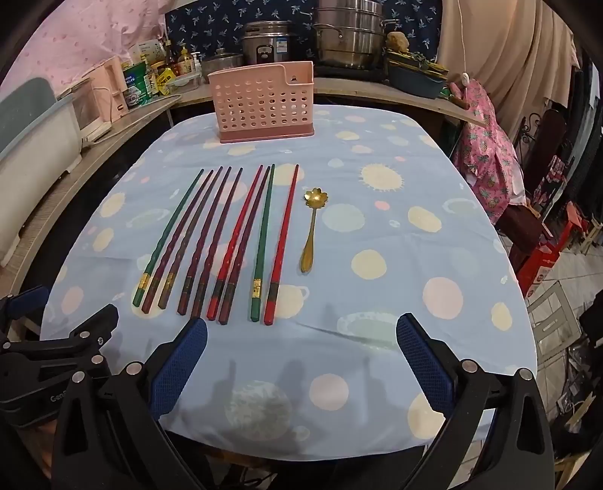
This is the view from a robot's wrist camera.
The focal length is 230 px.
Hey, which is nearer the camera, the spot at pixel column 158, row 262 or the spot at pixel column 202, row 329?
the spot at pixel column 202, row 329
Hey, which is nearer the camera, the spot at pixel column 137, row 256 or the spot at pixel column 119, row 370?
the spot at pixel column 119, row 370
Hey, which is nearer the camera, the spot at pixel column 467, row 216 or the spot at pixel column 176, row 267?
the spot at pixel column 176, row 267
